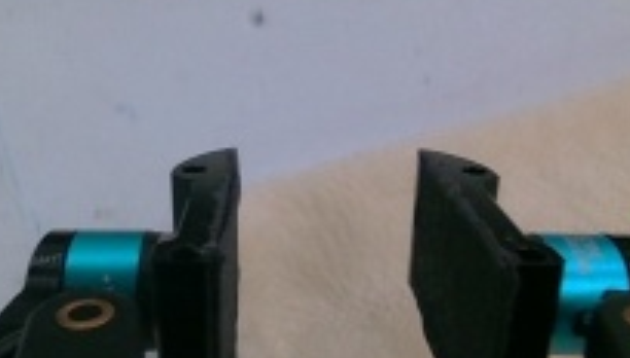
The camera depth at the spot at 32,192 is 16.8 cm.
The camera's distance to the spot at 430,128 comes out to 20.9 cm.
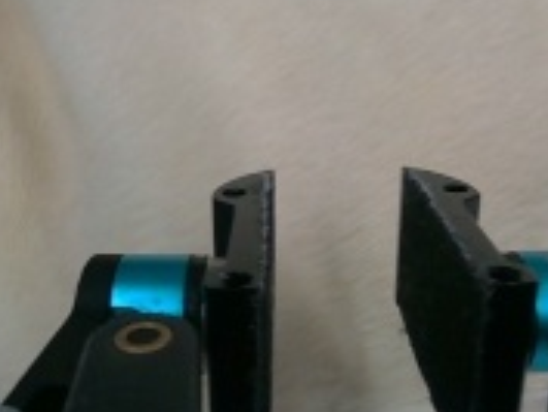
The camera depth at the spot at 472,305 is 8.0 cm.
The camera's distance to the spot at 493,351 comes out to 7.8 cm.
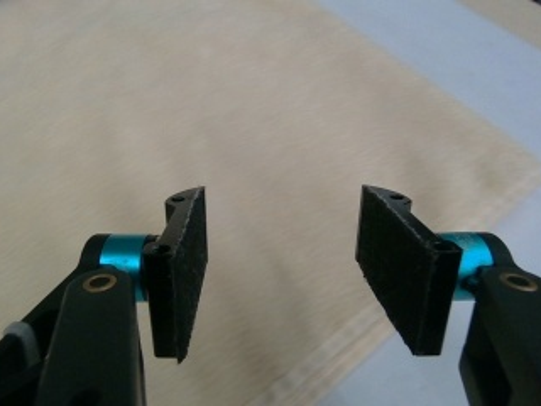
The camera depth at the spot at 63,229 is 17.3 cm.
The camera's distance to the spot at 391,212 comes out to 8.9 cm.
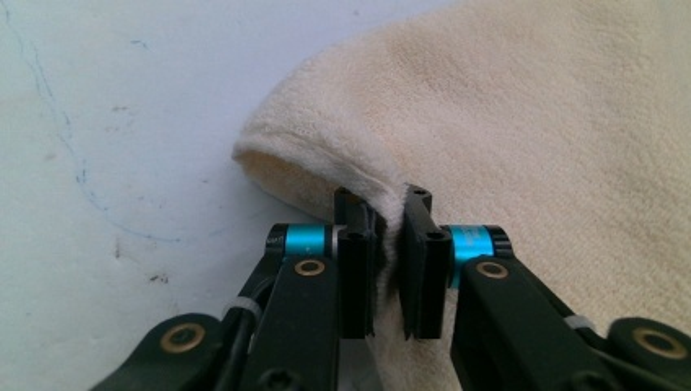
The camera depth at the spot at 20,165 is 10.9 cm.
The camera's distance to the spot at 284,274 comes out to 6.9 cm.
